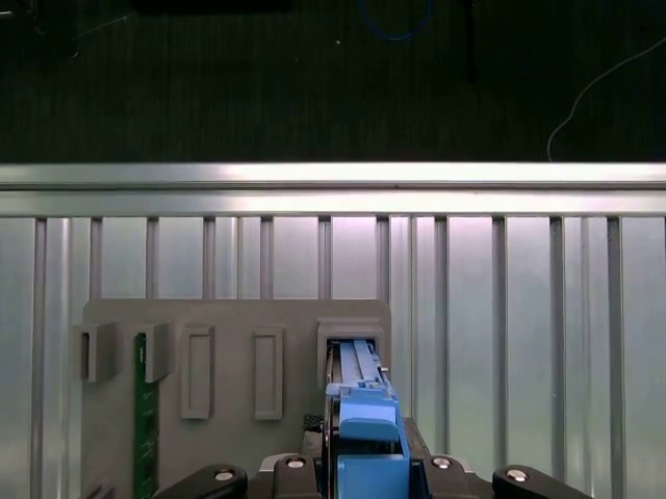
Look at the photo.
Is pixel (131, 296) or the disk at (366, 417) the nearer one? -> the disk at (366, 417)
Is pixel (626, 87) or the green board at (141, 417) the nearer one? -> the green board at (141, 417)
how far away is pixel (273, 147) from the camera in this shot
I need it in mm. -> 1104 mm
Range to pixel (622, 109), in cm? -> 110.2 cm
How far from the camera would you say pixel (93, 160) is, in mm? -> 1114 mm
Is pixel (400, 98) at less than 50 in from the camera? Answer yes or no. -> yes
